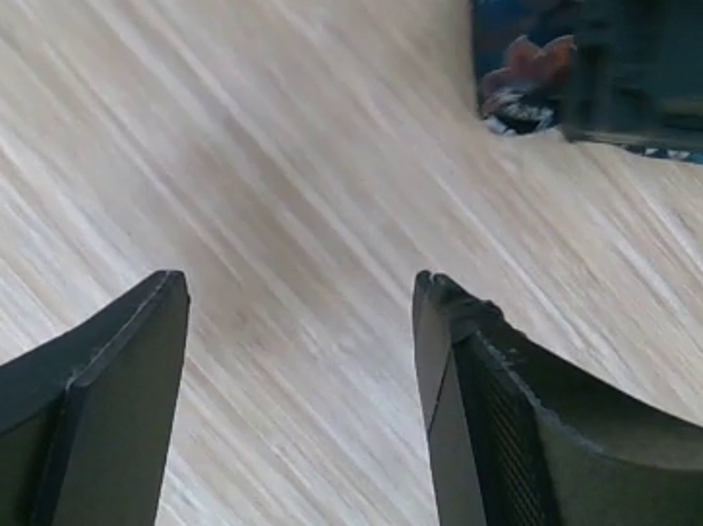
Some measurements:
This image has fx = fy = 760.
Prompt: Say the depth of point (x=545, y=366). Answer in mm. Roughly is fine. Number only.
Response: 100

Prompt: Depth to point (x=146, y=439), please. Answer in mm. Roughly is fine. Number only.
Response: 118

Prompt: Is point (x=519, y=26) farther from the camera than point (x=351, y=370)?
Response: no

